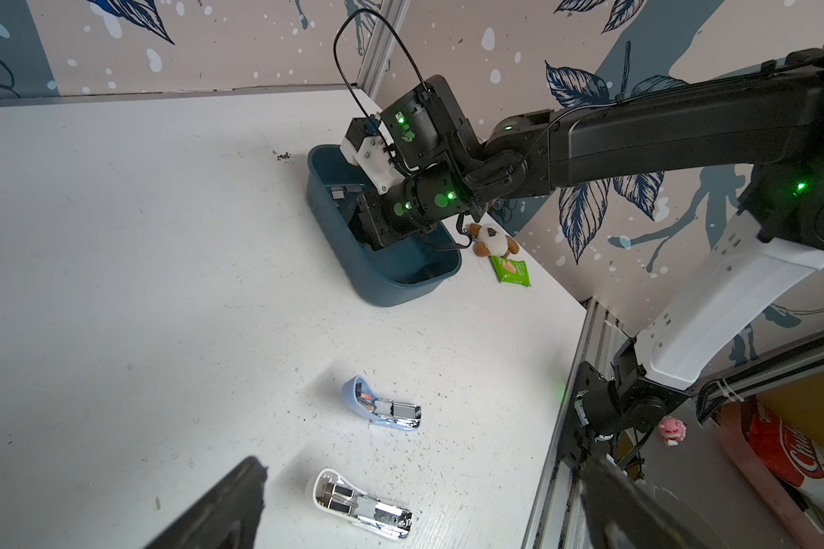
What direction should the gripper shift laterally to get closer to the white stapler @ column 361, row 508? left
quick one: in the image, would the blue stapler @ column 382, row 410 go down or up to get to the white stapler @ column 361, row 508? down
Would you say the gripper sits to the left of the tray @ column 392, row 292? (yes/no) no
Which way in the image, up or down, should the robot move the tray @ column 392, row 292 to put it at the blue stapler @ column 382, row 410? down
